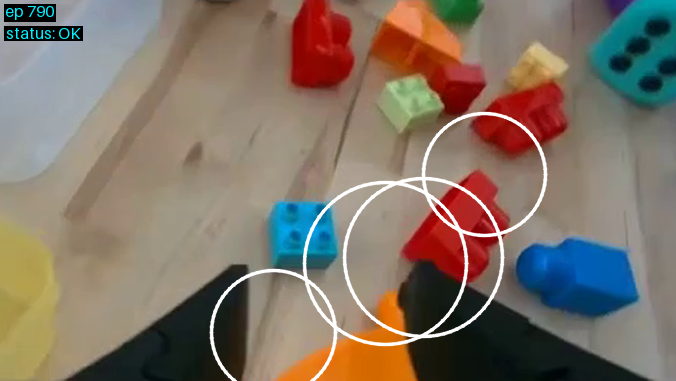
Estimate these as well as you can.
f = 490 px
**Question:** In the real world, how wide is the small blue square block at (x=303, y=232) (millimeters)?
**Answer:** 35 mm.

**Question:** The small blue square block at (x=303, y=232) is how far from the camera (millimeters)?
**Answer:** 258 mm.

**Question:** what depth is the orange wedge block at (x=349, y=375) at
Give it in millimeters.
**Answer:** 212 mm.

